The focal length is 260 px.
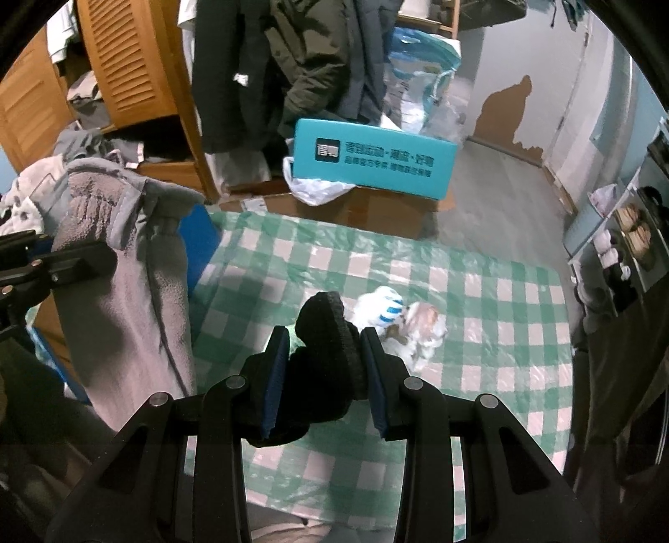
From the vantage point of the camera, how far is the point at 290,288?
0.351m

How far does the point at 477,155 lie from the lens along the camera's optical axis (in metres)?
1.193

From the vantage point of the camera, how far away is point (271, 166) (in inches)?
34.41

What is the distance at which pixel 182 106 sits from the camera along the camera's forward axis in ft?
1.978

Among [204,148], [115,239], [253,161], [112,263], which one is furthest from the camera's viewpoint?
[253,161]

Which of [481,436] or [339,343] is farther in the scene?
[339,343]

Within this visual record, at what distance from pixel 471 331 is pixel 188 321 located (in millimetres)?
342

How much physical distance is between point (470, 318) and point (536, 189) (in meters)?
1.363

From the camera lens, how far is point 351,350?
0.102 metres

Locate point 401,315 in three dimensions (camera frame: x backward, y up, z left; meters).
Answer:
(-0.316, -0.058, -0.098)

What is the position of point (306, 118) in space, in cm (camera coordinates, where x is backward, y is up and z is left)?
(-46.2, 31.1, 3.5)

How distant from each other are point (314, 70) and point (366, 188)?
0.920 feet

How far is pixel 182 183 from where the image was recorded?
0.870m

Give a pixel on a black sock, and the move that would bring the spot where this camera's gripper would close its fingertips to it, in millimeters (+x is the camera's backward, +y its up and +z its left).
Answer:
[326, 334], offset (18, 8, 0)

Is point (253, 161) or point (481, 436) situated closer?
point (481, 436)

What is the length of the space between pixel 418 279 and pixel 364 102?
0.382 meters

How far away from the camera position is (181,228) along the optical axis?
29.1cm

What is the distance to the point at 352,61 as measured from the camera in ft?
1.251
